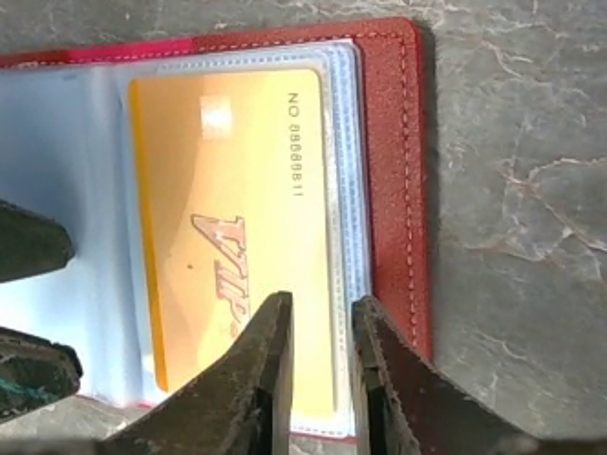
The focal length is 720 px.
Prompt: Gripper needs clearance from the orange credit card. Right or left?
Response: Right.

Prompt: If the orange credit card stays put, which way does the red cover at x=388, y=42 go to reach it, right or left?
Response: Left.

